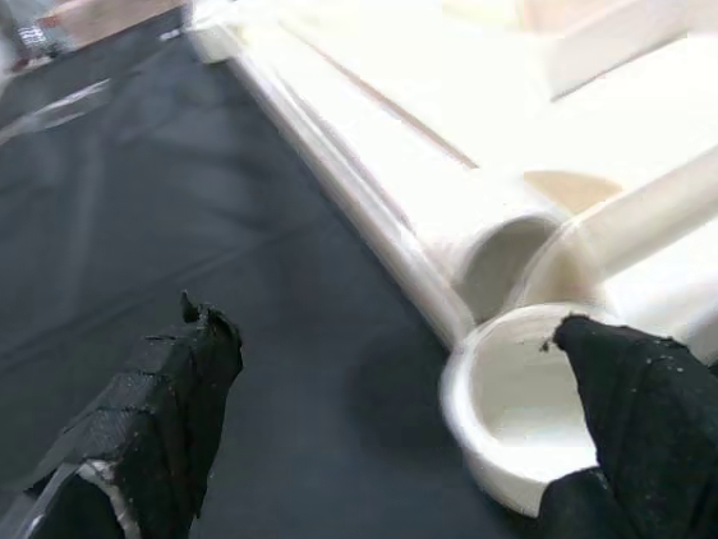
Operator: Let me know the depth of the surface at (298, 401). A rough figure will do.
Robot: The surface at (298, 401) sits 21 cm from the camera.
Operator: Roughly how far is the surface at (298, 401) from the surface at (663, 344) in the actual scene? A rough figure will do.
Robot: The segment joining the surface at (298, 401) and the surface at (663, 344) has a length of 15 cm.
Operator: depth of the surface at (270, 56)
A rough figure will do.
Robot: The surface at (270, 56) lies at roughly 41 cm from the camera.
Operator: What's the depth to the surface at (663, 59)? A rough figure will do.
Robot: As far as I can tell, the surface at (663, 59) is 30 cm from the camera.
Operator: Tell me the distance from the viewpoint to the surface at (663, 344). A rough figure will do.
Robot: Measured from the camera, the surface at (663, 344) is 8 cm away.
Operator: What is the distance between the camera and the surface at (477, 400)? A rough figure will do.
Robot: The camera is separated from the surface at (477, 400) by 16 cm.
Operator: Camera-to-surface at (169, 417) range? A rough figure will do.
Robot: The camera is separated from the surface at (169, 417) by 7 cm.
